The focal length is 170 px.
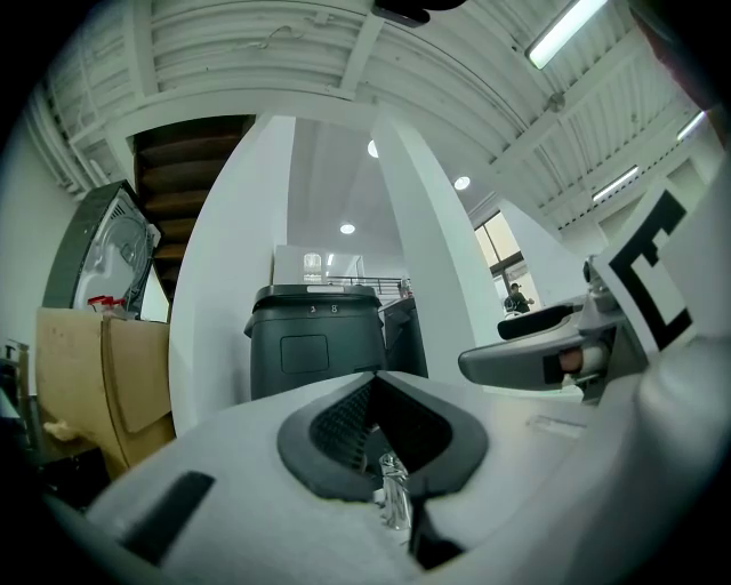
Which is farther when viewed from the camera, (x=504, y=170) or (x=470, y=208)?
(x=470, y=208)

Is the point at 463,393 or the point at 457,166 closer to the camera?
the point at 463,393

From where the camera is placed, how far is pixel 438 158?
1385 mm

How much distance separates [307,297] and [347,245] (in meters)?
5.958

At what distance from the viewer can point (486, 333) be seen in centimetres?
45.3

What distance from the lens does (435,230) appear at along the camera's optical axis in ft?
1.859

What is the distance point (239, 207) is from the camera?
2.169 ft

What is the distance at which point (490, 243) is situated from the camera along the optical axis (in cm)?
515.9

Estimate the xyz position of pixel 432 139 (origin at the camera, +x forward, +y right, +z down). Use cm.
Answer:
(126.1, 56.8, -140.8)

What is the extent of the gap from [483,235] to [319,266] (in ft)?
19.685

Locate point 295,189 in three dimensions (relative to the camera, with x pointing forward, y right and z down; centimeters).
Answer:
(415.0, -210.1, -280.4)

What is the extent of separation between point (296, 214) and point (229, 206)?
197.07 inches

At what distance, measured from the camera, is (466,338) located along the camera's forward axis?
0.453 m

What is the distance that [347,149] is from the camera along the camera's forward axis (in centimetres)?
355.3

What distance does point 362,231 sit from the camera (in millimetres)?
5963

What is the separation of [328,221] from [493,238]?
5593mm
